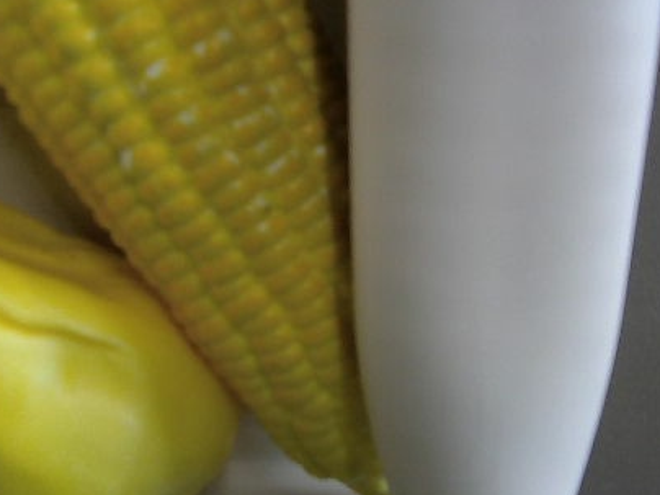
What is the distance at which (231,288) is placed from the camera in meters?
0.116

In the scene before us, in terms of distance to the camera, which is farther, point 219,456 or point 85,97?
point 219,456

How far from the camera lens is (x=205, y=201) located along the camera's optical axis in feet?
0.366

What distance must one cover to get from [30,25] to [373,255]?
0.055m

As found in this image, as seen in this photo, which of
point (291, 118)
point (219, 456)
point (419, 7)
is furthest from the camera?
point (219, 456)

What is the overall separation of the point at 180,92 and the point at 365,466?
70 millimetres

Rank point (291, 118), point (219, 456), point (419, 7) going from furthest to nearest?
1. point (219, 456)
2. point (291, 118)
3. point (419, 7)

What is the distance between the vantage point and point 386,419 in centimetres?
11.1

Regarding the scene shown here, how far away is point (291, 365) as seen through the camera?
0.121 meters

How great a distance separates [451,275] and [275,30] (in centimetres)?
4.6

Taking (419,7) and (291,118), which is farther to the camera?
(291,118)

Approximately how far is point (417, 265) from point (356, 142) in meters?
0.019

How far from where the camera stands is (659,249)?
0.166 metres

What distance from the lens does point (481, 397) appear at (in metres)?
0.100

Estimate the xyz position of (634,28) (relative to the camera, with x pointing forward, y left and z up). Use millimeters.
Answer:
(88, -37, 26)

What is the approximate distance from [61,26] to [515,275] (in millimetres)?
68

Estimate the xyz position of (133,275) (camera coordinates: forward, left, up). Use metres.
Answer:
(0.132, 0.033, -0.005)

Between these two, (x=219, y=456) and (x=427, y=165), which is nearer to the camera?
(x=427, y=165)

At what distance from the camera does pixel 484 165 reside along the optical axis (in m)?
0.092

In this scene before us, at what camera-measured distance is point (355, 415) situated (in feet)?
0.416

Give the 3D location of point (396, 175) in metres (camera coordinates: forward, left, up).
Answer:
(0.098, -0.009, 0.009)

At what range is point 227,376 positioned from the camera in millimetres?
128

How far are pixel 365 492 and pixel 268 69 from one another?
7.6cm
